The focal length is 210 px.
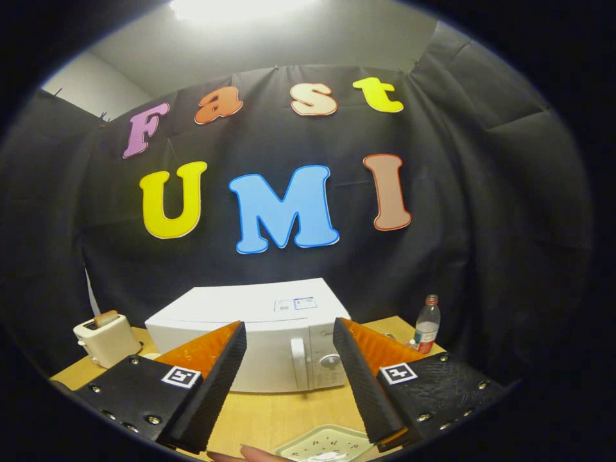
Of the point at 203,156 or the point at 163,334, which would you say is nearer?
the point at 163,334

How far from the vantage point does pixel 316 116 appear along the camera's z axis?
686 mm

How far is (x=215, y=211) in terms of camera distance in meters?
0.662

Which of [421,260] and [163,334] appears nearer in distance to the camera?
[163,334]

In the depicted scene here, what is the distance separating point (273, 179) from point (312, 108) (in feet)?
1.245

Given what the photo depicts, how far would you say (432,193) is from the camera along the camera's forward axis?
2.215ft

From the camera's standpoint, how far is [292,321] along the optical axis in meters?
0.326

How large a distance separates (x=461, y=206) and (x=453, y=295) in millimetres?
395

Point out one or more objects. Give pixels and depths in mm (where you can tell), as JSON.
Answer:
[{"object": "closed microwave", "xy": [264, 321], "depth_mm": 330}, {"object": "plate", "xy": [329, 443]}]

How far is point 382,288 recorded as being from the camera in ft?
2.215

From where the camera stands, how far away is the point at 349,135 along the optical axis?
68.2cm

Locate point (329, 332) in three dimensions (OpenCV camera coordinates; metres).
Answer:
(0.039, 0.191, 0.311)

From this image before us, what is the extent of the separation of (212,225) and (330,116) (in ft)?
2.074

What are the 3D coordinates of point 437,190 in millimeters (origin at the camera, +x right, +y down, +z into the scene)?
(490, -178, 668)

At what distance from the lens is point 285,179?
0.673 m

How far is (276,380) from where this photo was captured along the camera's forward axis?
12.37 inches

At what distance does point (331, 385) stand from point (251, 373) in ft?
0.570
